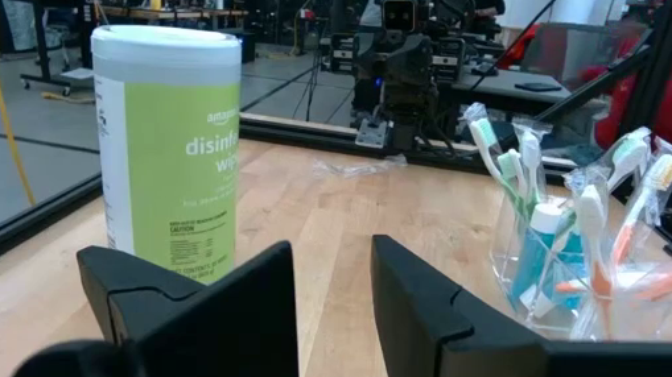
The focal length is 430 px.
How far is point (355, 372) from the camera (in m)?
0.32
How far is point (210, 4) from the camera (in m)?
4.99
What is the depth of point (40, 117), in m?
3.72
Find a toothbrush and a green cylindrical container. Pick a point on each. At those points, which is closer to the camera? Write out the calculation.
Toothbrush: at (662, 174), depth ≈ 33.3 cm
Green cylindrical container: at (167, 69), depth ≈ 28.4 cm
Depths: 28.4 < 33.3
Closer: green cylindrical container
